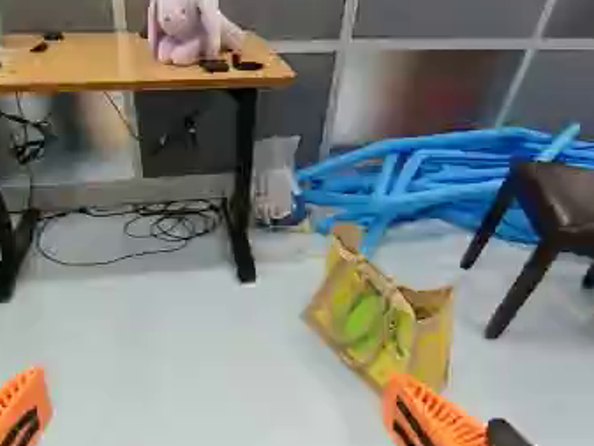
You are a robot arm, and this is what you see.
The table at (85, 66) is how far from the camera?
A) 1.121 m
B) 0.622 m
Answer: A
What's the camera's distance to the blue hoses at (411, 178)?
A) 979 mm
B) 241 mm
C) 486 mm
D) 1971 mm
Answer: D
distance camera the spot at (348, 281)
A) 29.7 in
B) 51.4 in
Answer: B
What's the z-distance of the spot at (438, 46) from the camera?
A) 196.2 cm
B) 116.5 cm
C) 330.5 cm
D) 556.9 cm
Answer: A
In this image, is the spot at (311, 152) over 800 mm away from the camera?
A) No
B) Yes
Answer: B
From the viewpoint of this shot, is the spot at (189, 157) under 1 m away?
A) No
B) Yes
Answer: A
